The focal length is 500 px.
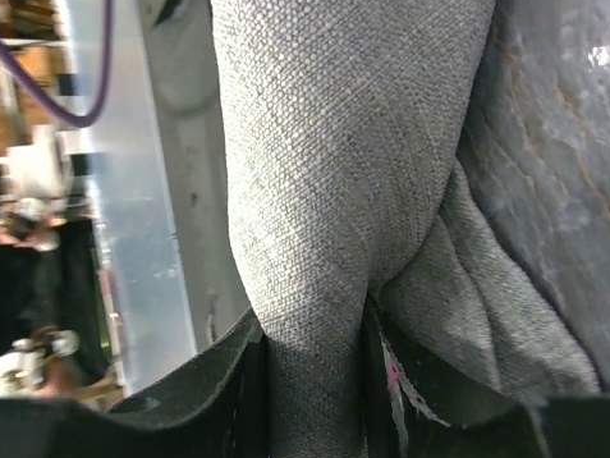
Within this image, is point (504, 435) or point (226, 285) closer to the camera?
point (504, 435)

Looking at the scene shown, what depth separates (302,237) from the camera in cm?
10.2

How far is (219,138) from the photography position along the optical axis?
9.76 inches

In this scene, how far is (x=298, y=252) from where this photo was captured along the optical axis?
0.10 metres

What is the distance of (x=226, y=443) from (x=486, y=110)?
82 mm

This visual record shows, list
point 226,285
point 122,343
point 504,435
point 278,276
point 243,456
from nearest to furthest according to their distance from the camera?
1. point 504,435
2. point 243,456
3. point 278,276
4. point 226,285
5. point 122,343

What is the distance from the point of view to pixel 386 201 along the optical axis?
103 millimetres

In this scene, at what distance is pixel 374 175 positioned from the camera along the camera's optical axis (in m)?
0.10

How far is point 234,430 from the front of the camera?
0.253 ft

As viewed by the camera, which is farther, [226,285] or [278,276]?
[226,285]

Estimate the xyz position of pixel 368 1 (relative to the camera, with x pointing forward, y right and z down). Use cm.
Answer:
(9.0, 1.2, -4.1)

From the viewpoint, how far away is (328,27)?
0.09 m

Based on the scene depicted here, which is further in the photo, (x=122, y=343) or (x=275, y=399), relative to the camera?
(x=122, y=343)

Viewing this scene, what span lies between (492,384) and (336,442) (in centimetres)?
3.8

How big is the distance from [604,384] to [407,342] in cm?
3.8

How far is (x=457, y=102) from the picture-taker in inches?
3.95

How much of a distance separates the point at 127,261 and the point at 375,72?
0.48 m

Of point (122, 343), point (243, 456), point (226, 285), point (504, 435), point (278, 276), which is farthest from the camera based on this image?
point (122, 343)

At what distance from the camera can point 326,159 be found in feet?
0.32

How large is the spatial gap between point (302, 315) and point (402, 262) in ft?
0.09

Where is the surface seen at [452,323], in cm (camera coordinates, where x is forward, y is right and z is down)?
(11.7, 3.5, 2.2)

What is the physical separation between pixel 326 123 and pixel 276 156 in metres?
0.01

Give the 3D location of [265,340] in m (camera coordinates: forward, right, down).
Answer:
(0.114, -0.009, 0.026)
